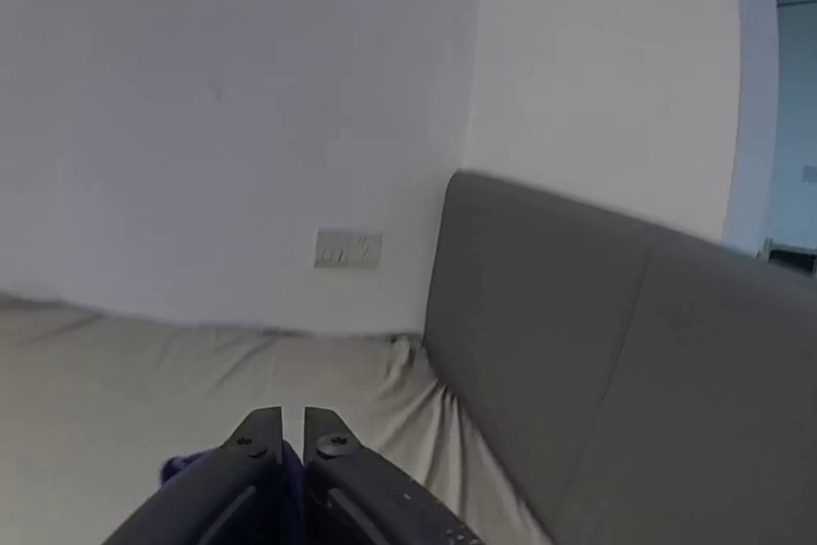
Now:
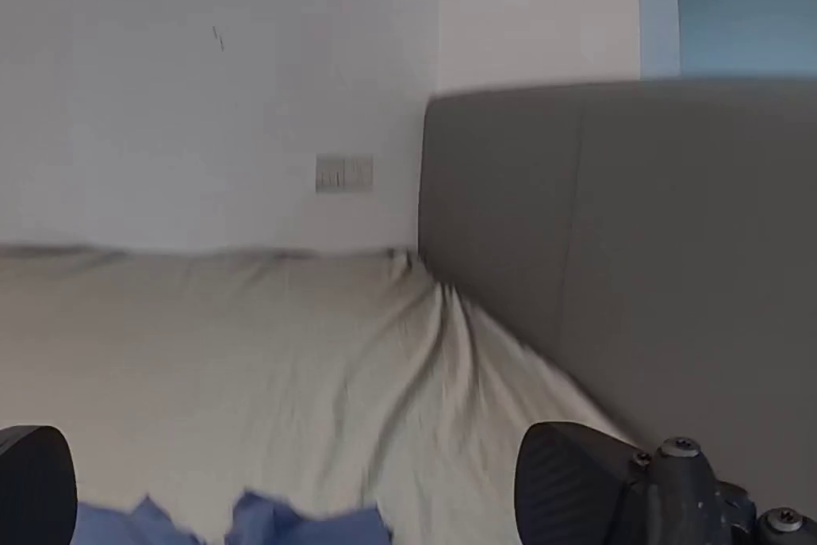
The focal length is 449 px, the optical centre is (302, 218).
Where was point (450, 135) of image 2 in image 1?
[474, 229]
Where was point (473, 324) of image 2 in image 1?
[468, 457]
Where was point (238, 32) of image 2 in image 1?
[239, 80]
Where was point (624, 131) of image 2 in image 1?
[690, 321]
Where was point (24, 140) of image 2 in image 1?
[4, 182]
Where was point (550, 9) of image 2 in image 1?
[613, 103]
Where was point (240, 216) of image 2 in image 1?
[230, 287]
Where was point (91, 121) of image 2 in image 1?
[73, 170]
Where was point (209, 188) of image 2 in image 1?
[197, 254]
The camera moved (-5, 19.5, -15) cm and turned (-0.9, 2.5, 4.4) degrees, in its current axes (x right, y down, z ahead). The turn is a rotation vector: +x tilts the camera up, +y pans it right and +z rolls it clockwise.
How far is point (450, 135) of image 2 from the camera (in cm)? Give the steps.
In image 1: (474, 229)
Lens distortion: small
Without the rotation = (474, 229) rotated by (0.9, -2.5, -4.4) degrees = (452, 210)
Disparity in y = 210 − 135 = 75 px
Pixels from centre = 210 − 218 = -8 px
Depth = (focal length × move down − pixels from centre × move ahead) ÷ disparity = (449 × 19.5 − (-8) × (-15)) ÷ 75 = (8755.5 − 120) ÷ 75 = 8635.5 ÷ 75 = 115.1 cm
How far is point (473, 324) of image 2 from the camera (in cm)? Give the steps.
In image 1: (468, 457)
Lens distortion: too large to triangulate
Depth by eye ≈ 90.2 cm
